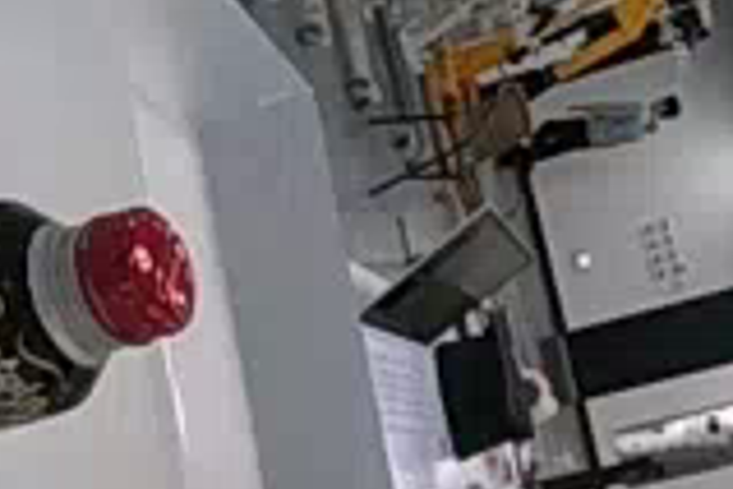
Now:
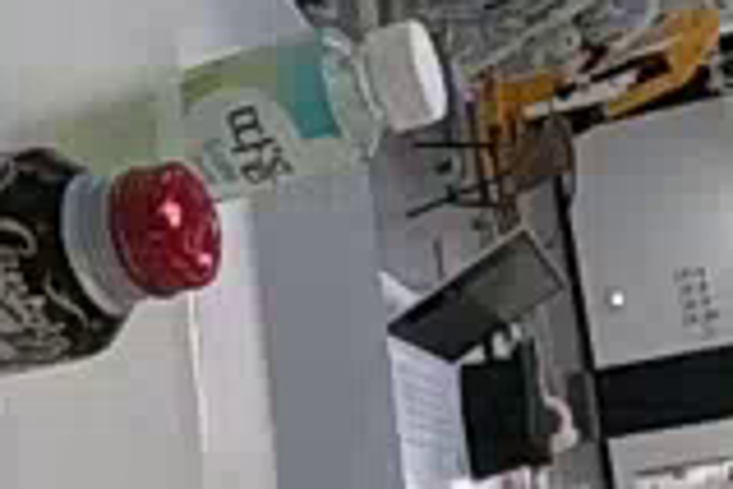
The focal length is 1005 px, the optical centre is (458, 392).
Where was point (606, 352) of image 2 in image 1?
[576, 315]
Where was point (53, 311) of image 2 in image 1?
[27, 371]
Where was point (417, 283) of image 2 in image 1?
[383, 265]
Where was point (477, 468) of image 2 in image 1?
[459, 448]
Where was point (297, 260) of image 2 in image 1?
[266, 267]
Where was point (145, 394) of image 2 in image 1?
[127, 434]
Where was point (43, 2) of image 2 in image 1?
out of view
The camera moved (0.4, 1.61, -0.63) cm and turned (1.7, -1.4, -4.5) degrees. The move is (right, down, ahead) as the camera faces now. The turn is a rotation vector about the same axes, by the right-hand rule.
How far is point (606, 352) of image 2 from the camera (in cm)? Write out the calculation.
Same point in image 1: (576, 315)
Lens distortion: small
With the camera's turn undone = (576, 315) rotated by (-1.7, 1.4, 4.5) degrees = (605, 355)
Disparity in y = 355 - 352 = 3 px, too small to triangulate
Depth by eye ≈ 848.5 cm
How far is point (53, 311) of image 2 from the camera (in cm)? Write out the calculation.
Same point in image 1: (27, 371)
Lens distortion: small
With the camera's turn undone = (27, 371) rotated by (-1.7, 1.4, 4.5) degrees = (58, 368)
Disparity in y = 368 - 311 = 57 px
Pixels from centre = 368 - 392 = -24 px
Depth = (focal length × move down - pixels from centre × move ahead) / disparity = (1005 × 1.61 - (-24) × (-0.63)) / 57 = (1618.05 - 15.12) / 57 = 1602.93 / 57 = 28.1 cm
